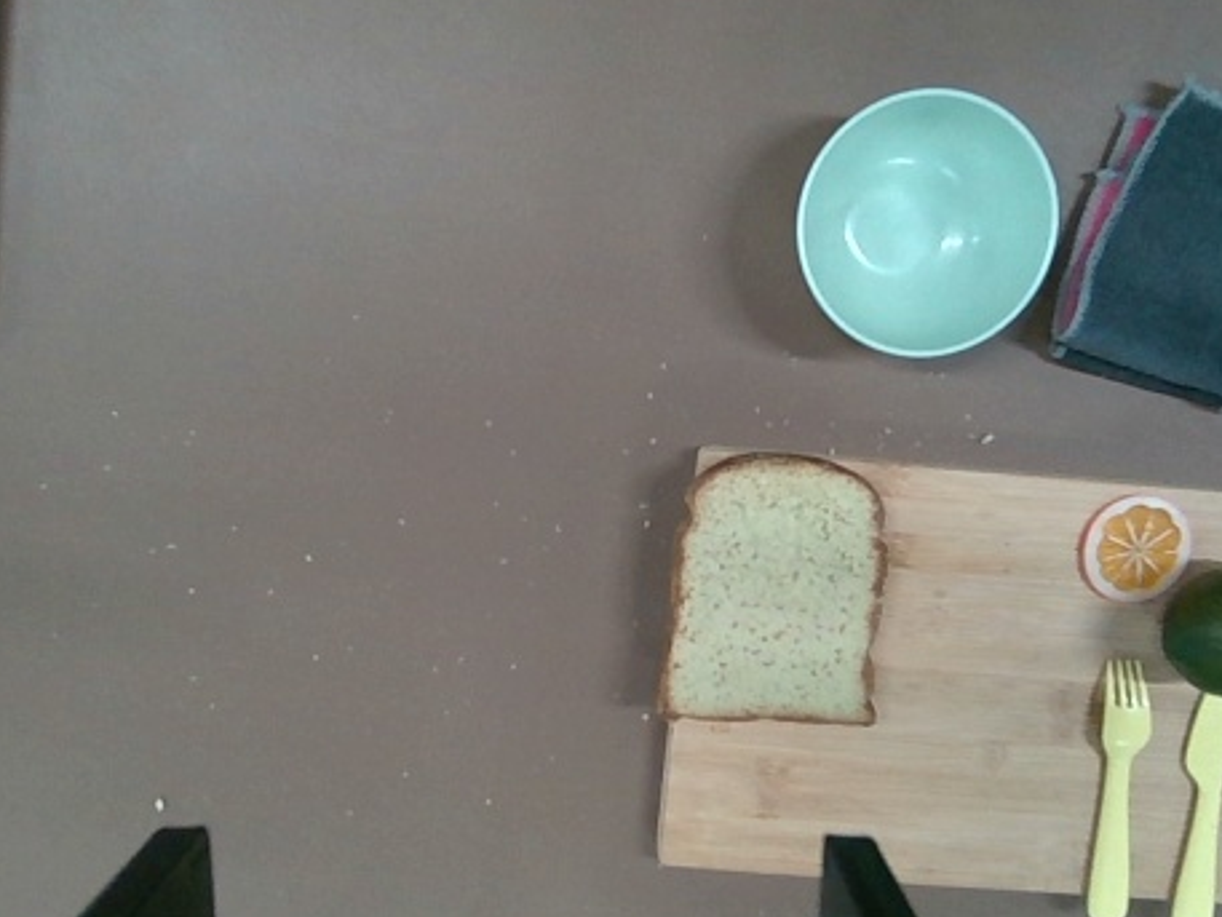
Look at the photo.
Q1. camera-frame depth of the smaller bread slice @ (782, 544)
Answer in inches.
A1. 20.6 in

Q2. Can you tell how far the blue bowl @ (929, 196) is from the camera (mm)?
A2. 502 mm

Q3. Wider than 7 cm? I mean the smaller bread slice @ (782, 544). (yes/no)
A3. Yes

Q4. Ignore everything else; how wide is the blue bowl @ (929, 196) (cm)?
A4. 11.6 cm

